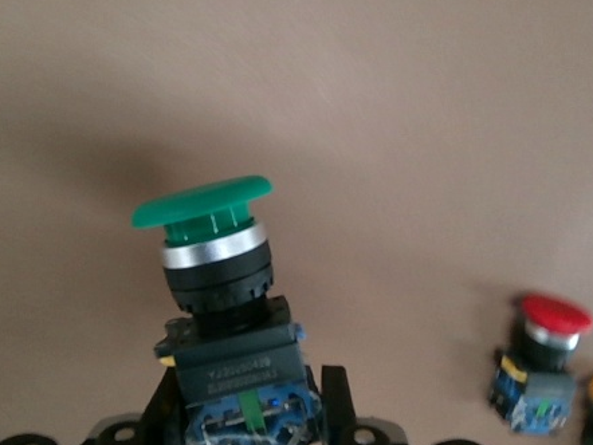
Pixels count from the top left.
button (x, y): (215, 274)
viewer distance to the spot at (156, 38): 25.0 centimetres.
